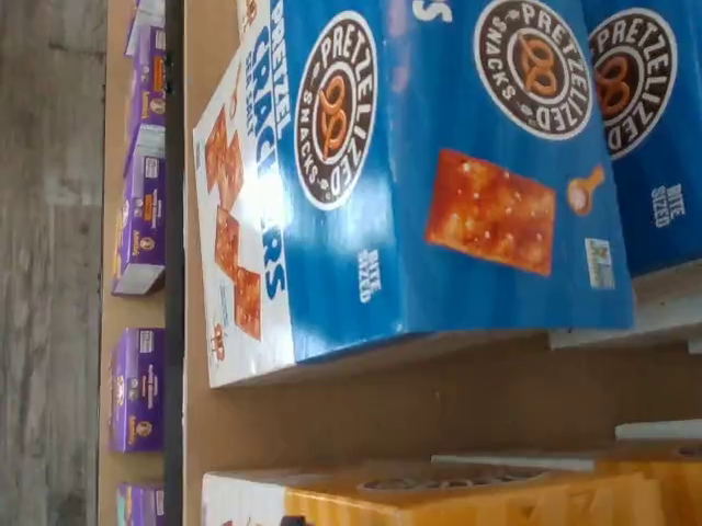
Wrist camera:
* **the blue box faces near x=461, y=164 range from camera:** 16 centimeters.
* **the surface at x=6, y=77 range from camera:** 104 centimeters.
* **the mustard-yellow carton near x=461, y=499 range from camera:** 14 centimeters.
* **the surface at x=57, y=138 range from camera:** 105 centimeters.
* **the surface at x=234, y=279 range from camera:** 29 centimeters.
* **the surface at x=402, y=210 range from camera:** 16 centimeters.
